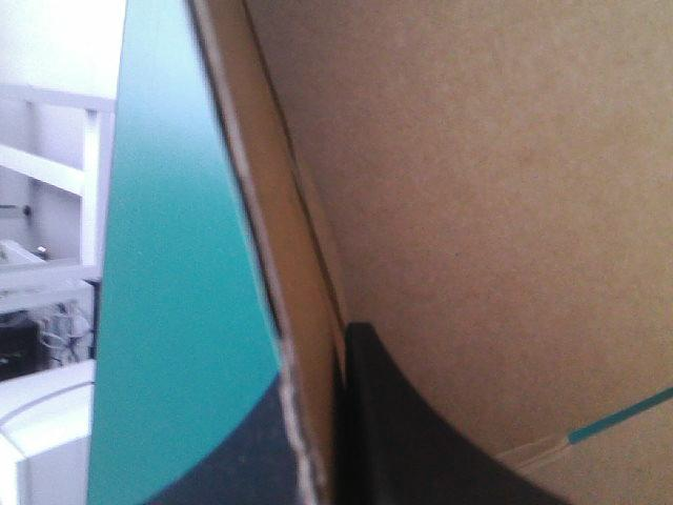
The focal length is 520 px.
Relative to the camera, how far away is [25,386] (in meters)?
1.801

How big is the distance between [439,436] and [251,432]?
2.7 centimetres

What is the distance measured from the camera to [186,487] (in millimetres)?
62

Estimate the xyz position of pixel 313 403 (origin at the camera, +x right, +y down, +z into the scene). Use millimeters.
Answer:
(-3, 29, 84)

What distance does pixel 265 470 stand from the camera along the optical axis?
65 millimetres

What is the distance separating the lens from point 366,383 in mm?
89

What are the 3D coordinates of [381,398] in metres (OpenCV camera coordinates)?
(0.008, 0.028, 0.084)

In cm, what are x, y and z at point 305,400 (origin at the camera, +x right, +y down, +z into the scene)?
(-0.4, 2.8, 8.4)

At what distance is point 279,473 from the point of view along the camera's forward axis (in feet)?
0.210

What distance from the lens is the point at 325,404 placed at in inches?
3.55

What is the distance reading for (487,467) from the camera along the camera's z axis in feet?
0.213

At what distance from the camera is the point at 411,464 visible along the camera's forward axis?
66 mm

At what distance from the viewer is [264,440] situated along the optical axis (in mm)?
73

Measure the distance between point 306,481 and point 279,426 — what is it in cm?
1.5

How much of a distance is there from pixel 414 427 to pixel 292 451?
0.018 m
